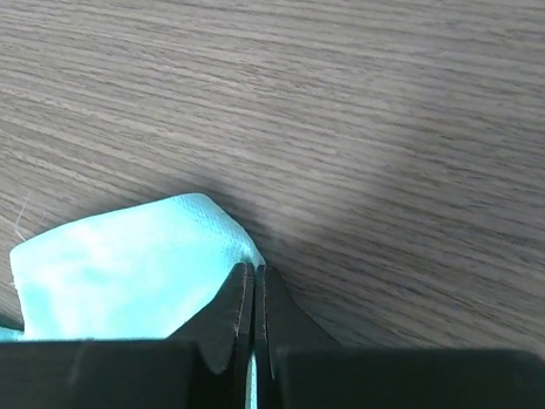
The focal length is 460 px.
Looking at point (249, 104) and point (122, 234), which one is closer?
point (249, 104)

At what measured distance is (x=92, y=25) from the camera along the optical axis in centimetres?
16.8

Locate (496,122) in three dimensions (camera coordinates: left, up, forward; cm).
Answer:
(-5.8, 2.1, 11.9)

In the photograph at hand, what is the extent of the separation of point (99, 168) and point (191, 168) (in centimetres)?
4.3

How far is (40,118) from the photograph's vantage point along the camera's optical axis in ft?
0.608

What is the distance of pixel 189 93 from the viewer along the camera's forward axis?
155 millimetres

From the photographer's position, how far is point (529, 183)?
0.387 feet

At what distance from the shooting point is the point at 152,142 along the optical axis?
164 mm

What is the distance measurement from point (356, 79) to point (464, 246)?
2.19 inches

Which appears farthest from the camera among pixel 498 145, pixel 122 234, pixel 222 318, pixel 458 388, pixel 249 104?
pixel 122 234

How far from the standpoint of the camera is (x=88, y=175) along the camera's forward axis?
179 mm

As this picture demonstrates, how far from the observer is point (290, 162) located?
144mm

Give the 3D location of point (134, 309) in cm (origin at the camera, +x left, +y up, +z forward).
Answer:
(5.3, -4.0, 17.2)

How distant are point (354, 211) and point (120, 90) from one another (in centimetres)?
9.6

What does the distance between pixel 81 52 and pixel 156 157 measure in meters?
0.051

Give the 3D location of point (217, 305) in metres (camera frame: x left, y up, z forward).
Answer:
(0.012, -0.023, 0.103)

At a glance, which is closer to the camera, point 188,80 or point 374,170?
point 374,170

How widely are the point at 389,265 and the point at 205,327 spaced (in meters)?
0.067

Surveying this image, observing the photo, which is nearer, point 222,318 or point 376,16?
point 222,318

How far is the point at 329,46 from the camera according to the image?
13.4 cm

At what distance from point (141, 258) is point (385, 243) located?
8.7cm

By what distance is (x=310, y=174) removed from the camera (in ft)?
0.465

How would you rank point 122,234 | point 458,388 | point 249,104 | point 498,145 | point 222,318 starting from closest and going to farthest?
point 458,388
point 222,318
point 498,145
point 249,104
point 122,234
